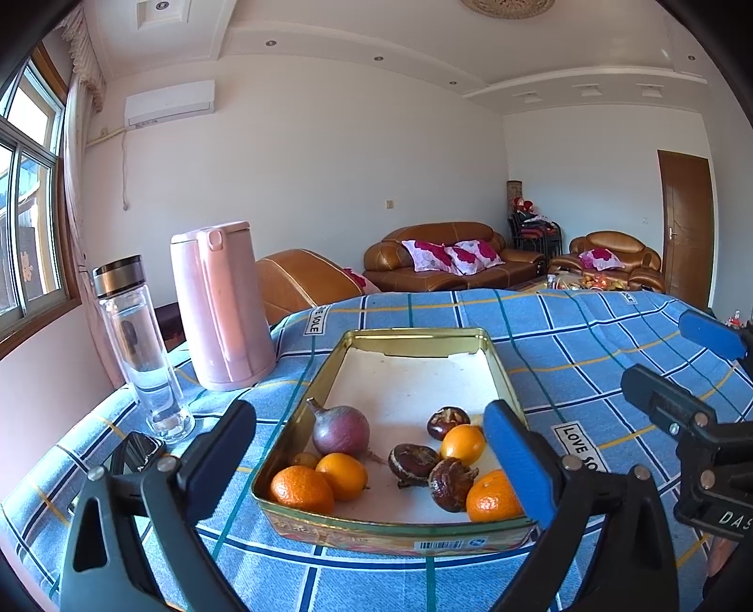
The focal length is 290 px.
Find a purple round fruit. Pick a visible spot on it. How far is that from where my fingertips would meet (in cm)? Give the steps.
Where the fingertips would meet: at (367, 397), depth ≈ 13.1 cm
Purple round fruit: at (341, 431), depth ≈ 21.8 cm
Forward = object depth - fingertip depth = 21.8 - 13.1 = 8.7 cm
Right of the fingertips ≈ -2.1 cm
Down from the fingertips ≈ 5.2 cm
Total distance = sqrt(forward^2 + right^2 + down^2) = sqrt(8.7^2 + (-2.1)^2 + 5.2^2) = 10.4 cm
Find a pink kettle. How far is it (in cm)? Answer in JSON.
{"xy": [219, 306], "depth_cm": 29.2}
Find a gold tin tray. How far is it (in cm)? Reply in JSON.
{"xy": [414, 335], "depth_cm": 39.4}
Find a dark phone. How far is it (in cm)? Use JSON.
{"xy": [137, 452], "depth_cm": 22.7}
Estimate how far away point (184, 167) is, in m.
1.735
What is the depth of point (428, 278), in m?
2.249
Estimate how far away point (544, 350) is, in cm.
37.2
